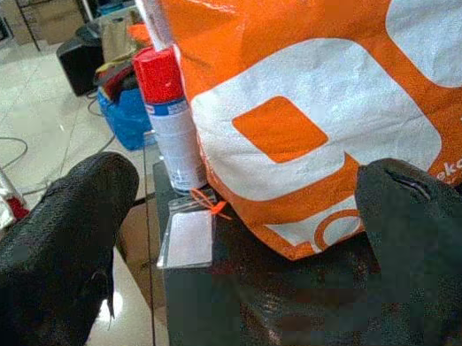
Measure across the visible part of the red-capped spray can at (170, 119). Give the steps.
True span ≈ 18.0 cm
Edges: (150, 47), (190, 188)
Apparent span = √((190 - 150)² + (188 - 47)²) = 147 px
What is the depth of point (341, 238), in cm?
34.5
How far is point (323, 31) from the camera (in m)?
0.246
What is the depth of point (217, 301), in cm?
34.7
